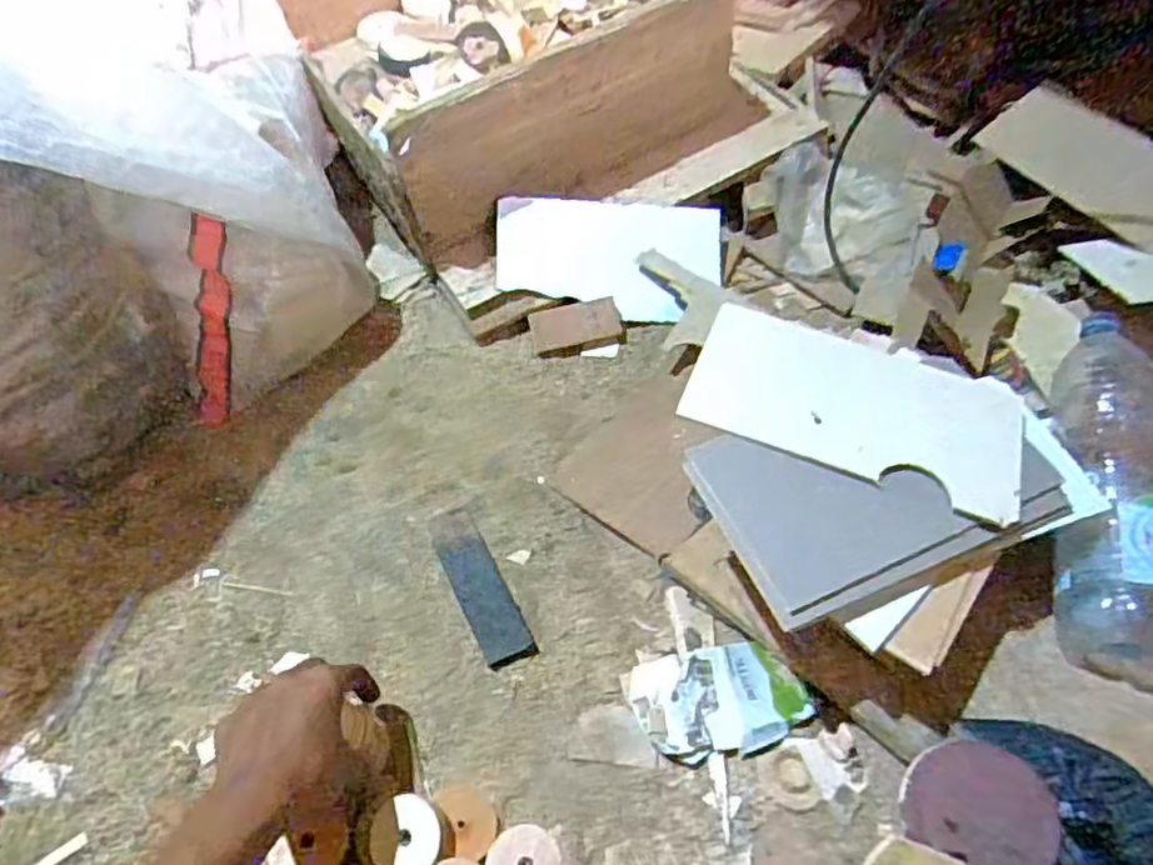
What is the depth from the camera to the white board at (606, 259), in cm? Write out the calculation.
Edges: (495, 254), (721, 269)
Physical size across the view ≈ 24.6 cm
Size in the image = √((721 − 495)² + (269 − 254)²) = 226 px
Focal length ≈ 770 px
Depth = focal length × physical size / size in the image = 770 × 24.6 / 226 = 83.8 cm
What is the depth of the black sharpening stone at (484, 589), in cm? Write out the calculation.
Edges: (445, 513), (515, 662)
Physical size across the view ≈ 13.9 cm
Size in the image = √((515 − 445)² + (662 − 513)²) = 165 px
Depth = focal length × physical size / size in the image = 770 × 13.9 / 165 = 64.9 cm
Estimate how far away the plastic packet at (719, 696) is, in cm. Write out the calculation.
Edges: (639, 721), (803, 686)
Physical size across the view ≈ 13.0 cm
Size in the image = √((803 − 639)² + (721 − 686)²) = 168 px
Depth = focal length × physical size / size in the image = 770 × 13.0 / 168 = 59.6 cm
